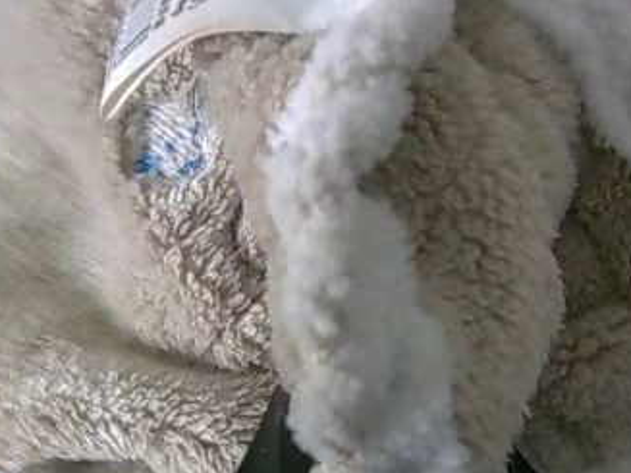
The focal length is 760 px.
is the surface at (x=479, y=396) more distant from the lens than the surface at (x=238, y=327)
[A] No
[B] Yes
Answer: [A] No
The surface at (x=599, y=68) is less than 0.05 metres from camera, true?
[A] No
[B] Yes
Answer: [A] No
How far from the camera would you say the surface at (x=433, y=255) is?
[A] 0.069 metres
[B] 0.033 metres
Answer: [A] 0.069 metres
